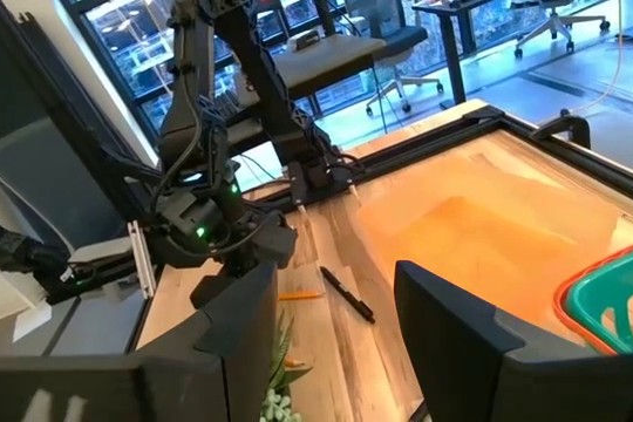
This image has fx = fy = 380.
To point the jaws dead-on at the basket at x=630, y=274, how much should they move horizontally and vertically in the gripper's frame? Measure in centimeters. 25.6 cm right / 10.2 cm down
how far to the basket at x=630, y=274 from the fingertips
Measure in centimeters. 32.7 cm
